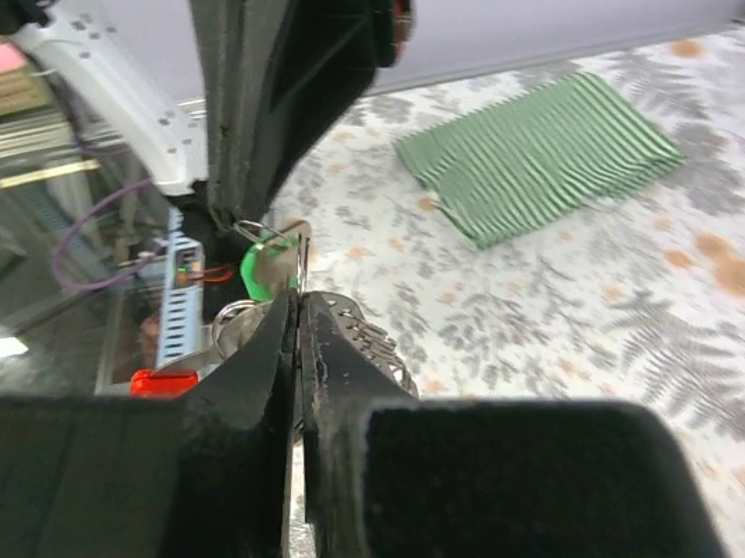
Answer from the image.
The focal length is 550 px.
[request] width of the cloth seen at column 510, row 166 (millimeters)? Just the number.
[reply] 266
